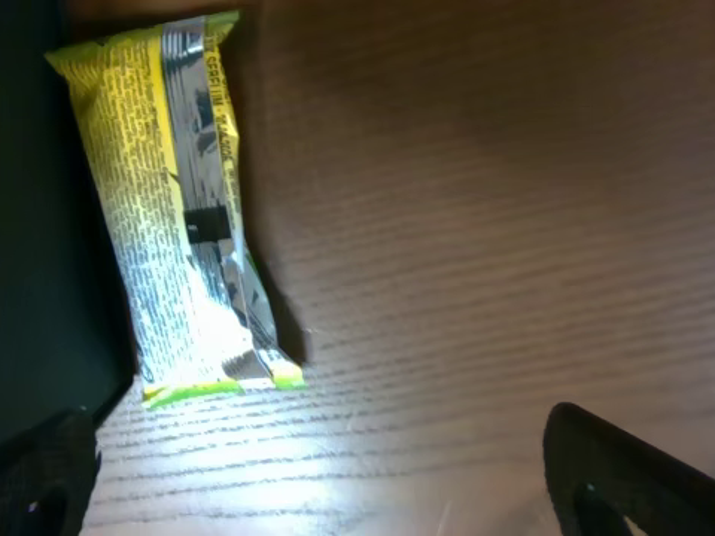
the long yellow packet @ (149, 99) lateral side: left
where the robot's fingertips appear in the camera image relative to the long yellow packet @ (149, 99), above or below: below
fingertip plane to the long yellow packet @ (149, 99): 7 centimetres
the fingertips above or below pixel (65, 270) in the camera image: below
